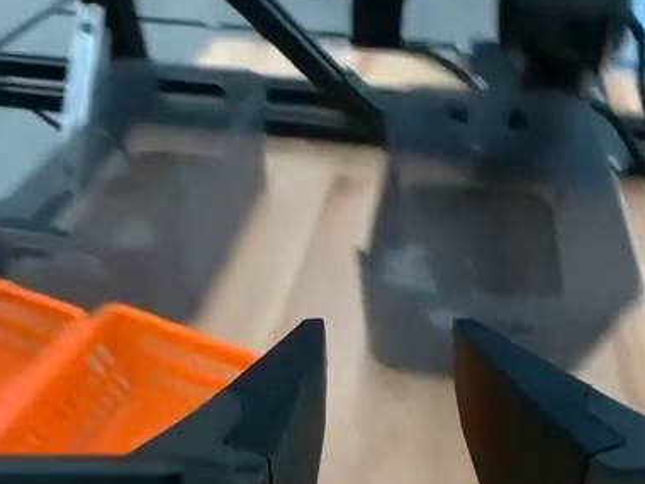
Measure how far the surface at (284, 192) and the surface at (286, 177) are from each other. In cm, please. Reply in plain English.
Estimated: 1.9 cm.
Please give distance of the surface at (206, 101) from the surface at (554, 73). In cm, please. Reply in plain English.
About 27.4 cm apart.
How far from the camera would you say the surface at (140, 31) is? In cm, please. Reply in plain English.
The depth is 47.4 cm.
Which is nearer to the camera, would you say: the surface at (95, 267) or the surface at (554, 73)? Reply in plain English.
Looks like the surface at (95, 267).
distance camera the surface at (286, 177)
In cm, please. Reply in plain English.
Looks like 46.6 cm.
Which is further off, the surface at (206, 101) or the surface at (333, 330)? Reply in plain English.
That would be the surface at (206, 101).
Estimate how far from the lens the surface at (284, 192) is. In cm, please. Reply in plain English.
45.2 cm, roughly.
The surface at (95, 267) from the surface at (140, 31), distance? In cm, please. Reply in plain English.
Looks like 25.0 cm.
